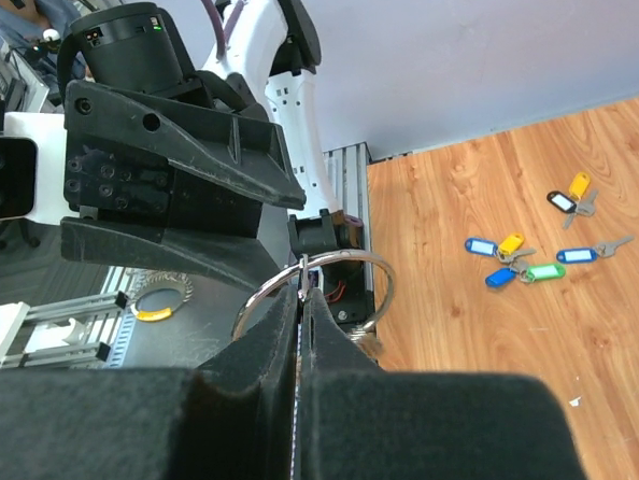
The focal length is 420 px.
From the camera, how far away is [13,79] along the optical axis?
631mm

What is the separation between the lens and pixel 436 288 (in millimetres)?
619

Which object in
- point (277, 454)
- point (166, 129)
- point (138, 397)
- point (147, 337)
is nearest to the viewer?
point (138, 397)

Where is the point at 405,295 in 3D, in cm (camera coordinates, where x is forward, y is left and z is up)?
(63.1, -12.9, -8.4)

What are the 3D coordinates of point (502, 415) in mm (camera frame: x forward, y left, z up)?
(31, -14, -13)

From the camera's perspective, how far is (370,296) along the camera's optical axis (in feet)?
2.125

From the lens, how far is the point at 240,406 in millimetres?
43

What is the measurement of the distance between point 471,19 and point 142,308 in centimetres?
78.0

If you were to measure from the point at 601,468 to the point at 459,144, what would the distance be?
1.794 ft

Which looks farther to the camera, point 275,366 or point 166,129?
point 166,129

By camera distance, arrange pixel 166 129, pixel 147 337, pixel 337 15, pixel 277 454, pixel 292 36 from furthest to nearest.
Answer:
pixel 147 337
pixel 337 15
pixel 292 36
pixel 166 129
pixel 277 454

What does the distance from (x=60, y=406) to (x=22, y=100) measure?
2.457 ft

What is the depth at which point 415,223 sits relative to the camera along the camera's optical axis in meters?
0.708

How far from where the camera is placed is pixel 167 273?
84.1 cm

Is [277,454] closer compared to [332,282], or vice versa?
[277,454]

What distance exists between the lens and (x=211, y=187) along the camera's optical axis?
0.227 metres

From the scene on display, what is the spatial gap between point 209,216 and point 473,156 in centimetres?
63.5

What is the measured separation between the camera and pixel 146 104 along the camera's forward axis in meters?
0.197

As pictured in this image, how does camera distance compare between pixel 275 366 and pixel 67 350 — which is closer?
pixel 275 366

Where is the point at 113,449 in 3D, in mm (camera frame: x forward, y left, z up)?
(29, 15, -15)

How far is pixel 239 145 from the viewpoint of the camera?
0.644 ft

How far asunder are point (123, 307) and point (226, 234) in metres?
0.703

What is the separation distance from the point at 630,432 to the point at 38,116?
1.926 feet
